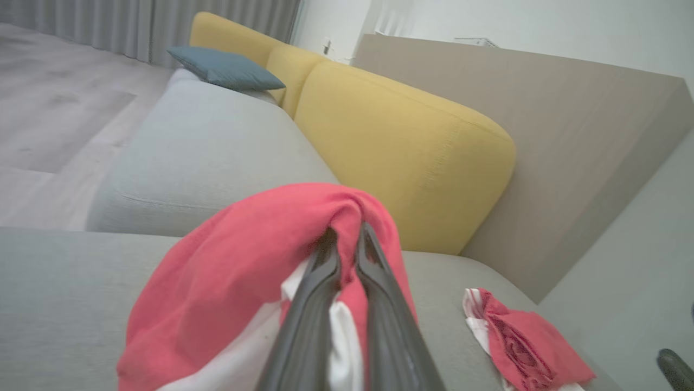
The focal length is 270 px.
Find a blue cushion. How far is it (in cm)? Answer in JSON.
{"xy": [224, 68], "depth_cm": 135.1}
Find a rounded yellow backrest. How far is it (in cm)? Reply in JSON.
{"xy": [406, 146], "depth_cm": 65.5}
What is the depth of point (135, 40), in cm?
256.4
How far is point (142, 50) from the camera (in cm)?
262.1
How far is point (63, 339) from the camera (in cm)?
19.7
